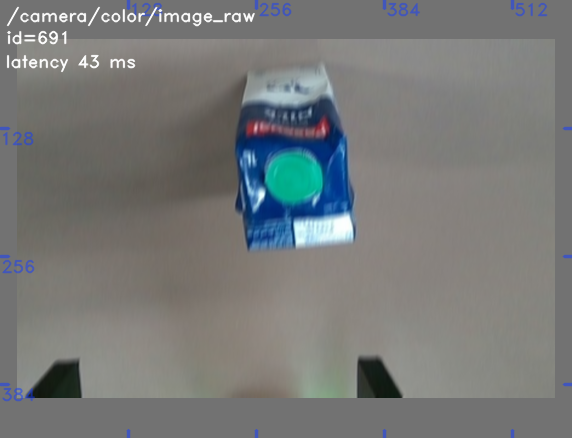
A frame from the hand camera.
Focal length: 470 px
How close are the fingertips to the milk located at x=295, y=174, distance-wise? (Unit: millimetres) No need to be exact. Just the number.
149
